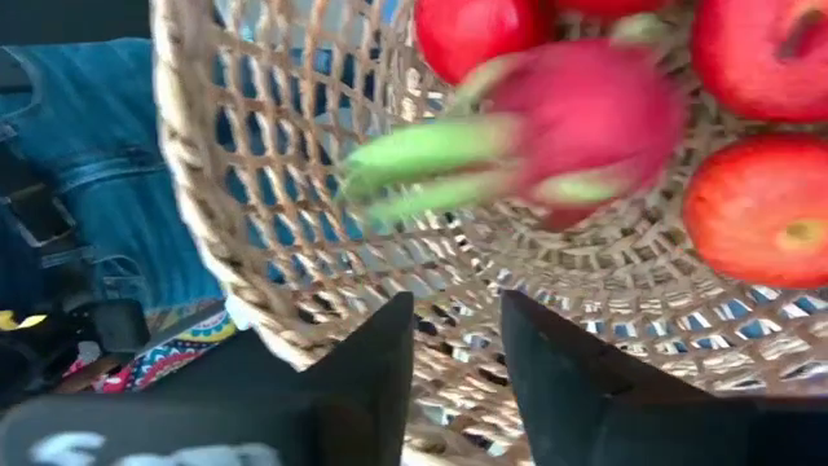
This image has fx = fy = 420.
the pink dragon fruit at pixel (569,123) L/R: right
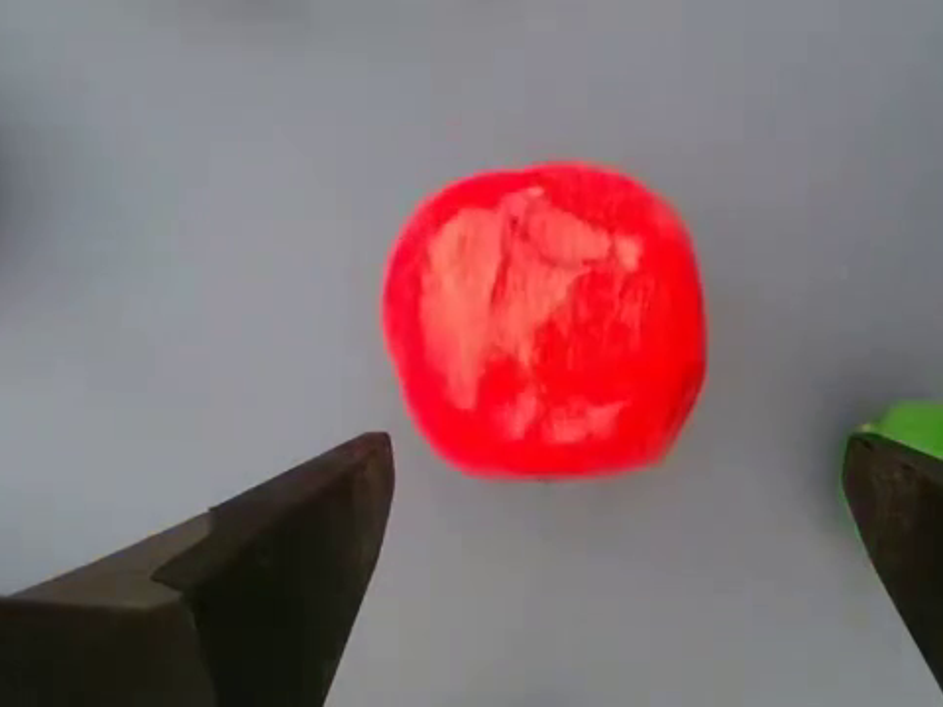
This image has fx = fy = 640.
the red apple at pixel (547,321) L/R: left
